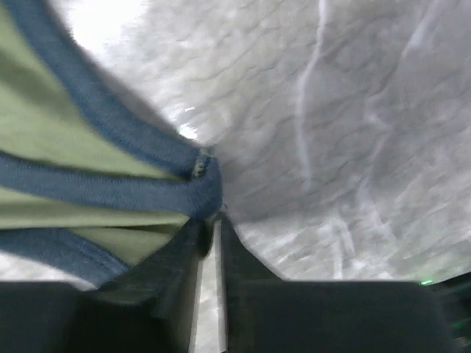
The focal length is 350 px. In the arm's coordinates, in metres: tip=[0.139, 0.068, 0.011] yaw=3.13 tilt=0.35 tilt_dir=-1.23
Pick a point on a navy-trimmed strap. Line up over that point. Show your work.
Navy-trimmed strap: at (104, 112)
Going straight down, the gripper lands at: (210, 221)
Offset right in the image ≈ -0.040 m
Offset up in the image ≈ 0.049 m
Image right, in the arm's axes = (cos(yaw), sin(yaw)) = (cos(3.13), sin(3.13)) = (-1.000, 0.012)
Image up, in the arm's axes = (-sin(yaw), cos(yaw)) = (-0.012, -1.000)
Move = offset right * image right + offset up * image up = -0.040 * (-1.000, 0.012) + 0.049 * (-0.012, -1.000) = (0.039, -0.049) m
Goal = tip + move = (0.139, 0.068) + (0.039, -0.049) = (0.178, 0.019) m
Length of the move = sqrt(0.039^2 + (-0.049)^2) = 0.063 m
Lined up before moving (within 0.02 m)? 0.063 >= 0.02, so no
